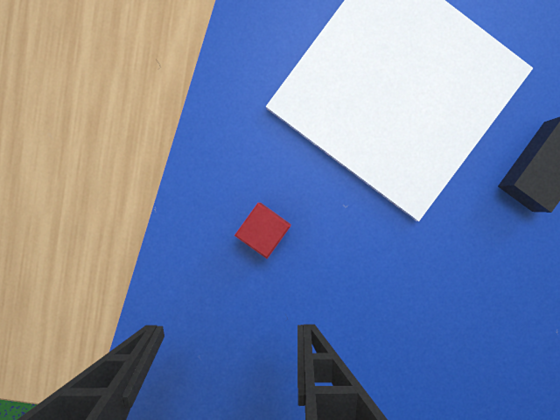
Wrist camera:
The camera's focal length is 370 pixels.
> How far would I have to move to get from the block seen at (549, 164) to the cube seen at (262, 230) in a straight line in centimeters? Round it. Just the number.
16
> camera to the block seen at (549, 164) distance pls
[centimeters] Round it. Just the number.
19
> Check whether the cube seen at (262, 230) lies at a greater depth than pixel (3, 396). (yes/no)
No.
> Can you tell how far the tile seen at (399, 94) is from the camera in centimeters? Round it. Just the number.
21
